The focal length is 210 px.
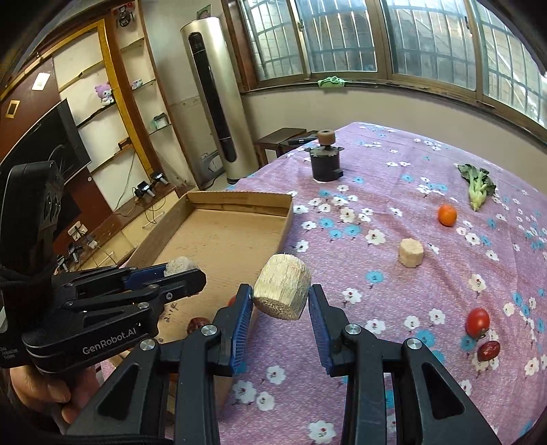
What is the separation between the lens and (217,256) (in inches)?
11.15

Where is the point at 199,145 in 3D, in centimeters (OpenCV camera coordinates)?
(-83.6, -94.4, 196.7)

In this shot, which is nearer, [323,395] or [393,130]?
[323,395]

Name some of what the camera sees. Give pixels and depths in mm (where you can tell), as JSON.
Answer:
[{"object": "tall air conditioner", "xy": [212, 102], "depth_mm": 1499}, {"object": "green leafy vegetable", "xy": [477, 185]}, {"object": "date", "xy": [489, 350]}, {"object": "tomato", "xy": [478, 321]}, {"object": "box", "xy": [239, 198], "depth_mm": 334}]

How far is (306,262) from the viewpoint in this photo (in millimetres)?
260

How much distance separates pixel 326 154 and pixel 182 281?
319 mm

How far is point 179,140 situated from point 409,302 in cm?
205.9

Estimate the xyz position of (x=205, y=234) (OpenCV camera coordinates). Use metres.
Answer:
(-0.116, -0.002, 0.321)

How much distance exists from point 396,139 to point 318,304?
59.2 centimetres

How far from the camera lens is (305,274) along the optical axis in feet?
0.394

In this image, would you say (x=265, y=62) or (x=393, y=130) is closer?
(x=393, y=130)

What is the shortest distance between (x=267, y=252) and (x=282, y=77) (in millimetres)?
1843

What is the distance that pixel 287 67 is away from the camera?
1482mm

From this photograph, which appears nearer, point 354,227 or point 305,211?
point 354,227

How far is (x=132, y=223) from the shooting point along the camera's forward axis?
140.2cm

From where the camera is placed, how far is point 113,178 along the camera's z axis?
146.8 cm

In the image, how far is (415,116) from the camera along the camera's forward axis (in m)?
0.889

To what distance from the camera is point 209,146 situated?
200.3cm
